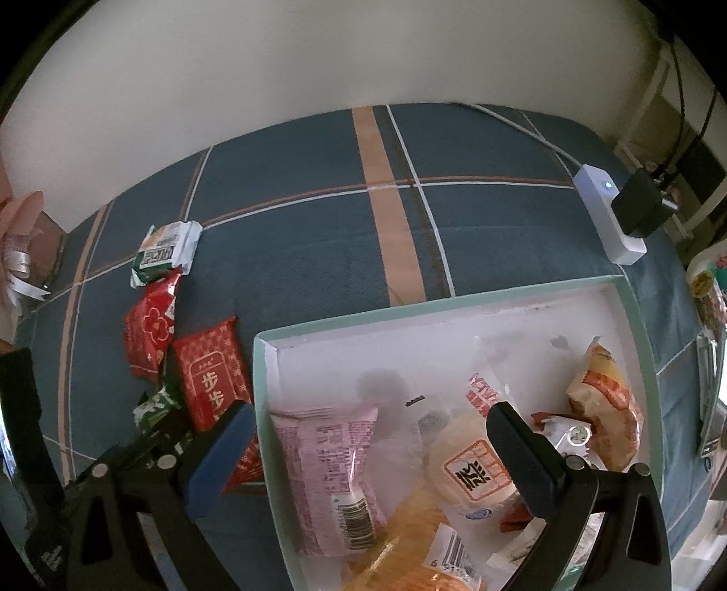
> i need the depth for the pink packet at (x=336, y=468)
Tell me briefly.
119 mm.
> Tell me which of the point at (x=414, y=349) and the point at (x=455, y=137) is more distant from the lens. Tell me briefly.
The point at (x=455, y=137) is farther.
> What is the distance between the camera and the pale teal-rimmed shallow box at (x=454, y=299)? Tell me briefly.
Its depth is about 155 mm.
